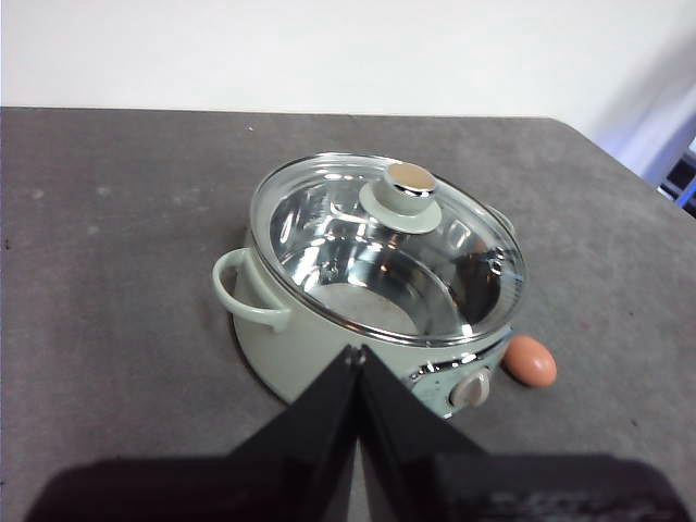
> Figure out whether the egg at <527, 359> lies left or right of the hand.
right
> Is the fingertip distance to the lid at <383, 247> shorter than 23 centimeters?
no
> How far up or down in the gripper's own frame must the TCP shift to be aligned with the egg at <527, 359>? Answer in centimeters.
19.7 centimeters down
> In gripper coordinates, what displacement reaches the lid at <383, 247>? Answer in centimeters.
3.0 centimeters to the right, 10.1 centimeters down, 39.1 centimeters forward
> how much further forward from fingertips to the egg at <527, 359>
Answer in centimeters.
32.1 centimeters
